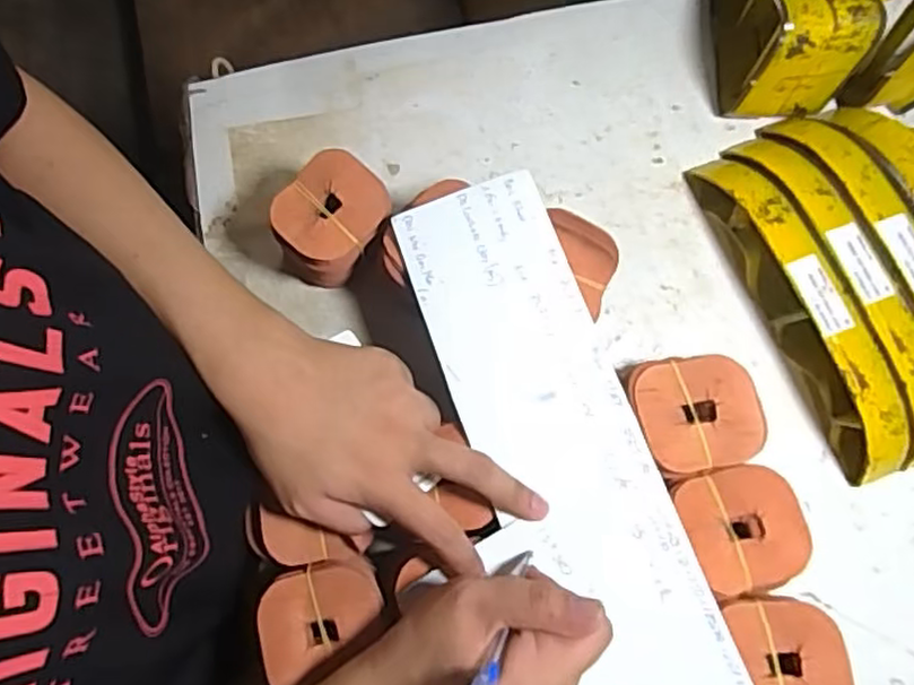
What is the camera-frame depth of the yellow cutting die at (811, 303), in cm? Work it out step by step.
Opposite edges: (724, 159), (894, 473)
Real size across the line of sight ≈ 23.9 cm
Size in pixels = √((894 − 724)² + (473 − 159)²) = 357 px
Focal length ≈ 730 px
Depth = focal length × real size / size in pixels = 730 × 23.9 / 357 = 48.9 cm
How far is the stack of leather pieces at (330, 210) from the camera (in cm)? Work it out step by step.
Opposite edges: (367, 167), (287, 268)
Real size across the line of sight ≈ 8.9 cm
Size in pixels = √((367 − 287)² + (268 − 167)²) = 129 px
Depth = focal length × real size / size in pixels = 730 × 8.9 / 129 = 50.4 cm
